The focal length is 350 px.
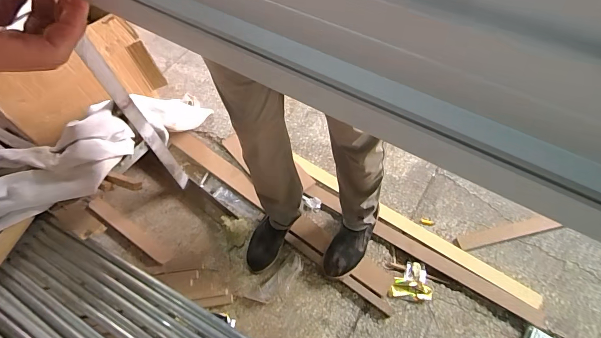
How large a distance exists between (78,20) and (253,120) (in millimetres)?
376

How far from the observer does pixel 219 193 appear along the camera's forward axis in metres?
1.16

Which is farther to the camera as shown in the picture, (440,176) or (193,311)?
(440,176)

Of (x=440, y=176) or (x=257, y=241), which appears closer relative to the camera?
(x=257, y=241)

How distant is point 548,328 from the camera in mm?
896

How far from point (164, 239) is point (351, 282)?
600 mm

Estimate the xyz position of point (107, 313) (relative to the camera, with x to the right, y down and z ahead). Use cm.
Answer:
(-39.1, 29.2, 69.9)

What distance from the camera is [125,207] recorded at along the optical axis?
1.20 meters

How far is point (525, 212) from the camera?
3.493 ft

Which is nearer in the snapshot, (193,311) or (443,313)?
(193,311)

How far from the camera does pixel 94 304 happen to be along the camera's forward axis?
0.71m

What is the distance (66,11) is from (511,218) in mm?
1191

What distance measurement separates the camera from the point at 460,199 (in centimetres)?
111.7

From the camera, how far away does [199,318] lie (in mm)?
692

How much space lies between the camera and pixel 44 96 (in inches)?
35.80

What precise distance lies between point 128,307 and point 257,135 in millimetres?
445

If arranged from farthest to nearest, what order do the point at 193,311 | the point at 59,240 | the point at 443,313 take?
1. the point at 443,313
2. the point at 59,240
3. the point at 193,311

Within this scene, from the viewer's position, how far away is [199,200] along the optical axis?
1.18 meters

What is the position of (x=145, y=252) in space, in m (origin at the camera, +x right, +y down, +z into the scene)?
(-0.485, 0.259, 1.079)

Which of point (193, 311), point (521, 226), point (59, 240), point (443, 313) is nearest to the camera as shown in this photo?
point (193, 311)

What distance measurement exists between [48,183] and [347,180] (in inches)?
28.09

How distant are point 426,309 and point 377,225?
0.27 meters

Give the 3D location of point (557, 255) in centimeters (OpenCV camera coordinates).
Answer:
(74.3, 25.0, 99.8)
